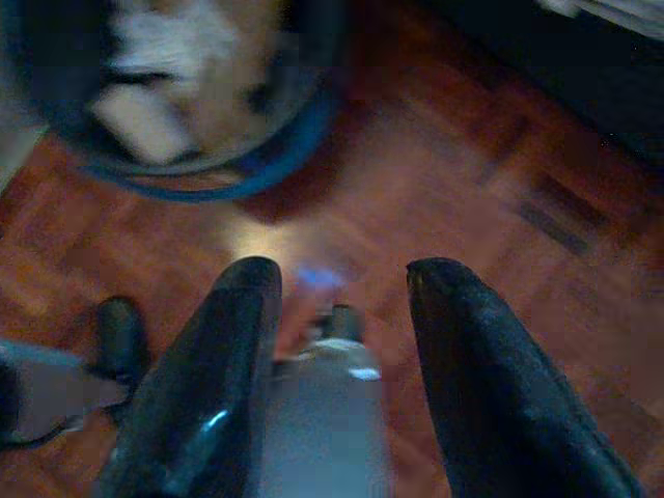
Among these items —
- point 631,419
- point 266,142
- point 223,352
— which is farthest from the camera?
point 631,419

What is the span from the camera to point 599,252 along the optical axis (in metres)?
0.64

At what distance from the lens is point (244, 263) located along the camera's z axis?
89mm

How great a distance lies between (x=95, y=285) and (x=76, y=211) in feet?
0.42

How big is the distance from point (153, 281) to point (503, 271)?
553 mm

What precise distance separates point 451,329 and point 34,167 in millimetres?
796

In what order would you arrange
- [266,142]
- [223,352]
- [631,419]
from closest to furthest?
1. [223,352]
2. [266,142]
3. [631,419]

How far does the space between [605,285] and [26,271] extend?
92.0cm

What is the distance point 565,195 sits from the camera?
2.098ft

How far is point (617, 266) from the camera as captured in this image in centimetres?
63.7

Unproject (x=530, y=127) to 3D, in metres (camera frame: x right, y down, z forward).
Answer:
(0.299, -0.186, 0.636)

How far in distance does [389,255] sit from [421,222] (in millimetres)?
72

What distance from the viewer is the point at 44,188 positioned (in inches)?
26.17

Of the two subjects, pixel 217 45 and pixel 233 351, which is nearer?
pixel 233 351

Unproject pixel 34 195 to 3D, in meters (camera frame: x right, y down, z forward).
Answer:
(-0.490, -0.086, 0.667)

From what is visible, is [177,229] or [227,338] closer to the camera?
[227,338]

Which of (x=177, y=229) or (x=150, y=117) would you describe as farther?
(x=177, y=229)

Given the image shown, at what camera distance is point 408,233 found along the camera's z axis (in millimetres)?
648

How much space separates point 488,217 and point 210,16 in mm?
470

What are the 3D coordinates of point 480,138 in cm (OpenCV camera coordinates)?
(22.4, -17.0, 64.0)

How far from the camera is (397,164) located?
0.64 m

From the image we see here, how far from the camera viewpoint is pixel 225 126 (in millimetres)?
458

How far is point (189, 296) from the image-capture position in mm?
655
